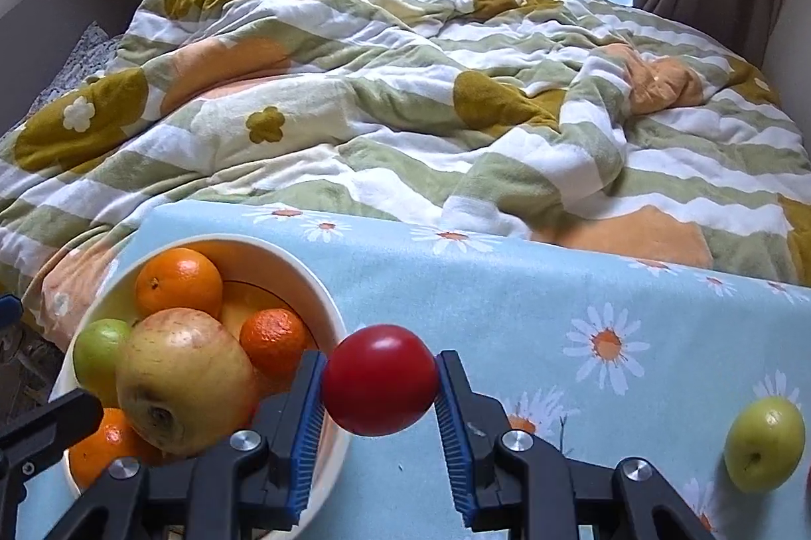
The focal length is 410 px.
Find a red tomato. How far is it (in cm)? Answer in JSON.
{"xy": [381, 389], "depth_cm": 9.8}
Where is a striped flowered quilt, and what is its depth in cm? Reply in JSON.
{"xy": [376, 107], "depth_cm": 59.5}
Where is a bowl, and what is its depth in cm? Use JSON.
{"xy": [333, 320], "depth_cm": 19.8}
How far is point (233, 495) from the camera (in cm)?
5.9
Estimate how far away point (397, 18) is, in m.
0.70
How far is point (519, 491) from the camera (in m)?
0.06
